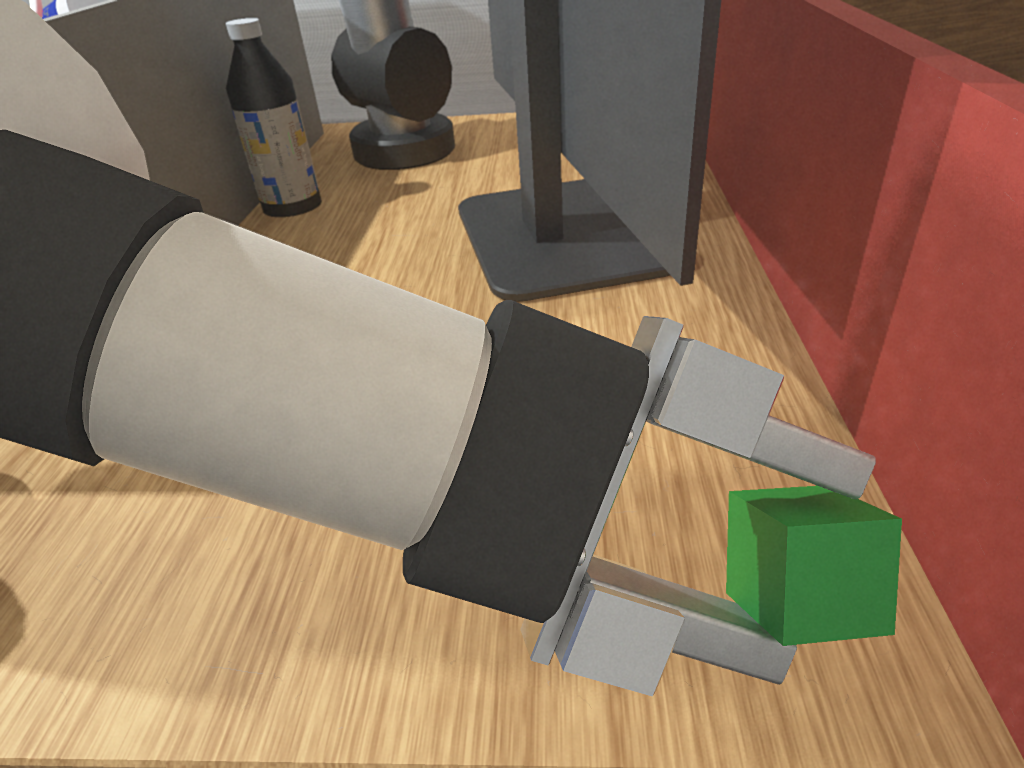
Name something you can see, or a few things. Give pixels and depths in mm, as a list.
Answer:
- bottle (270, 125): 679 mm
- block (813, 564): 187 mm

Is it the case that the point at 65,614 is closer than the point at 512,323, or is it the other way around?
the point at 512,323

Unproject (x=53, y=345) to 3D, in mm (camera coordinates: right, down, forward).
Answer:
(-90, -8, 134)

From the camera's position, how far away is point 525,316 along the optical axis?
17.1 cm

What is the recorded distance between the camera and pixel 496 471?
17.0 cm

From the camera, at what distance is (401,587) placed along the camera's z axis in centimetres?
33.9

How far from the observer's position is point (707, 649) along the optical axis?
0.191 meters

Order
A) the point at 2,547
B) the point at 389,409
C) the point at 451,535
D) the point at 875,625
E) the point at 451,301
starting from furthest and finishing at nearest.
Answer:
the point at 451,301, the point at 2,547, the point at 875,625, the point at 451,535, the point at 389,409

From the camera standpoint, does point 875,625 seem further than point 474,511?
Yes

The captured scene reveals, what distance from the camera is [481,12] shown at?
105.6cm

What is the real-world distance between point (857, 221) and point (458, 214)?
41.6 cm

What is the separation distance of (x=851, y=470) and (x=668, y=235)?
22.6cm

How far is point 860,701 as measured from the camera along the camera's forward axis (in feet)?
0.912

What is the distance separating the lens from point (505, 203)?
697mm

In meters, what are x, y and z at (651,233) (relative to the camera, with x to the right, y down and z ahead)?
(0.084, -0.091, 0.414)

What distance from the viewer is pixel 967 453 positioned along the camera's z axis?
0.287m

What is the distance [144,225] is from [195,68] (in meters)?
0.610

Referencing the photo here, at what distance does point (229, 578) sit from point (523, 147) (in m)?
0.421
